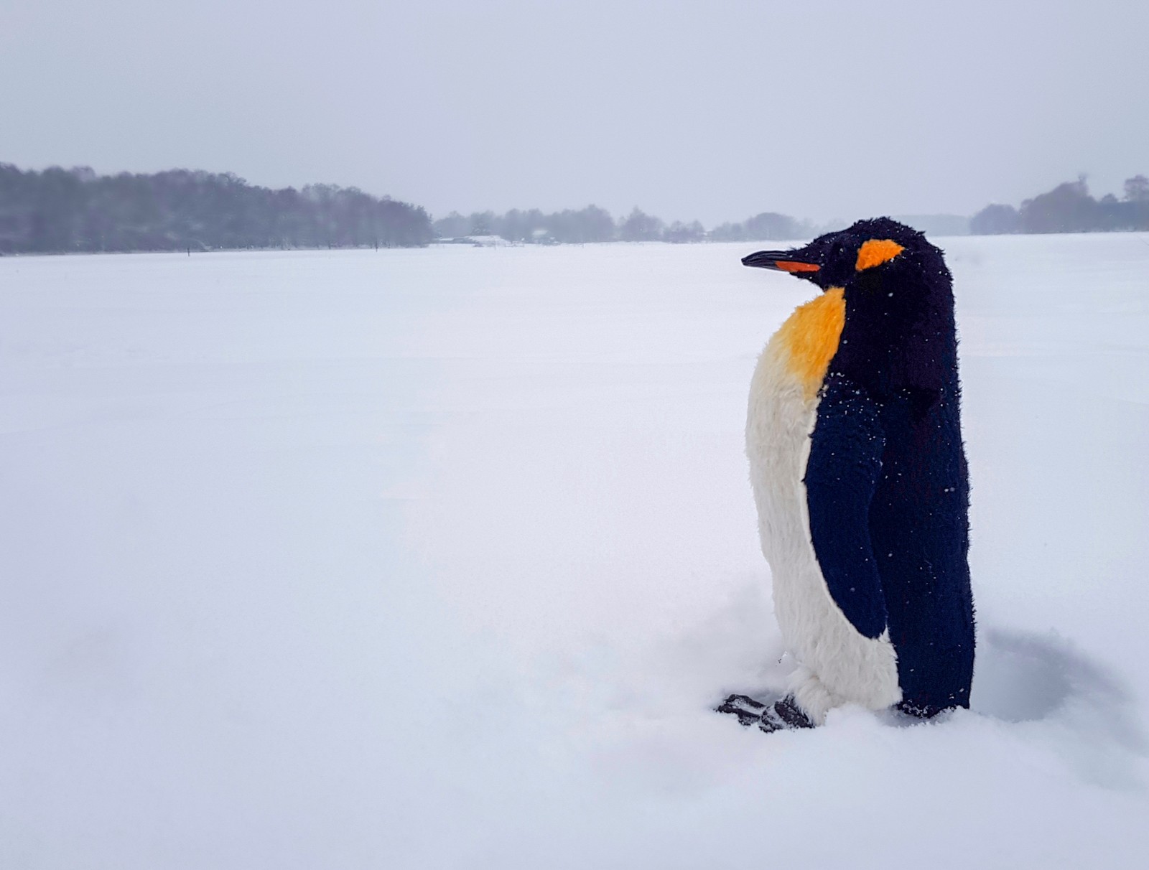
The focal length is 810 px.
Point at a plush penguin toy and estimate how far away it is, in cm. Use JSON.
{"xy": [863, 480], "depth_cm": 92.7}
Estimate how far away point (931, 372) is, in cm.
93.5
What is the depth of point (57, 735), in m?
1.046
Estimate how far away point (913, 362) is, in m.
0.929
